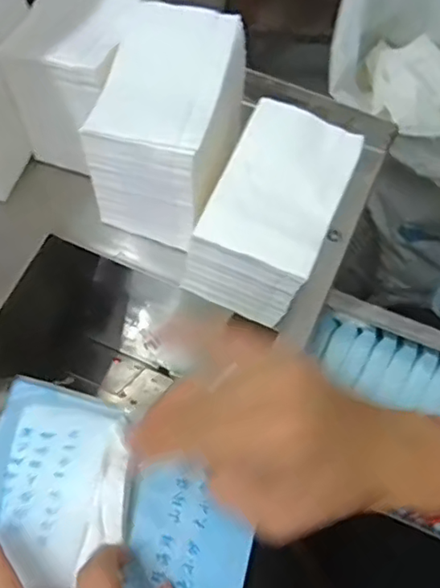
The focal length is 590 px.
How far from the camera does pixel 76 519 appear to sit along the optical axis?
0.306 m

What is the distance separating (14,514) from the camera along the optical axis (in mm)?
306

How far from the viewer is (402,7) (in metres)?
0.883

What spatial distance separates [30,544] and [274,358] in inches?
6.65

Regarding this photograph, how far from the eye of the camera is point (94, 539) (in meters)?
0.306

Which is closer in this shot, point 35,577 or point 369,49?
point 35,577

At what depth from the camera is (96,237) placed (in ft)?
1.343

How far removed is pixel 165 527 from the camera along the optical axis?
1.065 ft

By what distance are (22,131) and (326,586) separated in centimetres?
54.8

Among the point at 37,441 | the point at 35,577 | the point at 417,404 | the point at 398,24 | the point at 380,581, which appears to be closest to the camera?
the point at 35,577

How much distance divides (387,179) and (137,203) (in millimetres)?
627

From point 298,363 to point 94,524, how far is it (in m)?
0.146

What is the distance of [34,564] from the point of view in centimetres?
29.8

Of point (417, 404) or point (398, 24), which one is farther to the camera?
point (398, 24)

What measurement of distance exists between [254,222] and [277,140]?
0.057 metres

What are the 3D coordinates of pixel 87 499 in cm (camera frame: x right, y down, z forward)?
(-7.2, 11.1, 30.8)

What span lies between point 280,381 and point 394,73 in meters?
0.786

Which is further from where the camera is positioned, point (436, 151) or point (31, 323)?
point (436, 151)

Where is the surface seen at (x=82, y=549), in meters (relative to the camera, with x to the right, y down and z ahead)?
(-0.074, 0.137, 0.303)

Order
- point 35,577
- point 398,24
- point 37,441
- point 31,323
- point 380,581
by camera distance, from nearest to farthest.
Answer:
1. point 35,577
2. point 37,441
3. point 31,323
4. point 380,581
5. point 398,24

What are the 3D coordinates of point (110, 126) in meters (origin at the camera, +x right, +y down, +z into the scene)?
(-0.062, -0.093, 0.332)

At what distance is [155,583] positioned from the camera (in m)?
0.310

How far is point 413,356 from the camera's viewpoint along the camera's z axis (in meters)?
0.423
